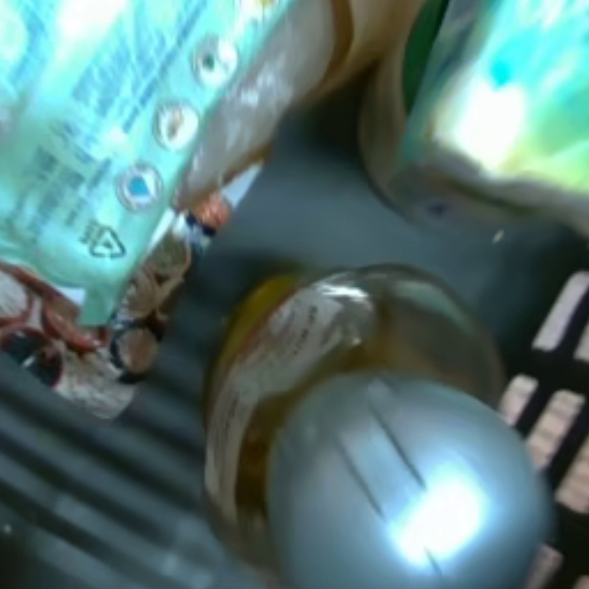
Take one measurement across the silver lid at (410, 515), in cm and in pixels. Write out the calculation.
Actual size ≈ 3.2 cm
Edges: (270, 508), (550, 522)
Size in the image = sqrt((550 - 270)^2 + (522 - 508)^2) = 280 px
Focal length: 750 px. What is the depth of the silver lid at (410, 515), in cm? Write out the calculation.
Depth = focal length * actual size / size in the image = 750 * 3.2 / 280 = 8.6 cm
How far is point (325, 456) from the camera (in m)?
0.08
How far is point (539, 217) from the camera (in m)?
0.17
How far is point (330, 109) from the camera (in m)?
0.25
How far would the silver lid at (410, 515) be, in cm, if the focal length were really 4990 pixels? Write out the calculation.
Depth = focal length * actual size / size in the image = 4990 * 3.2 / 280 = 57.0 cm
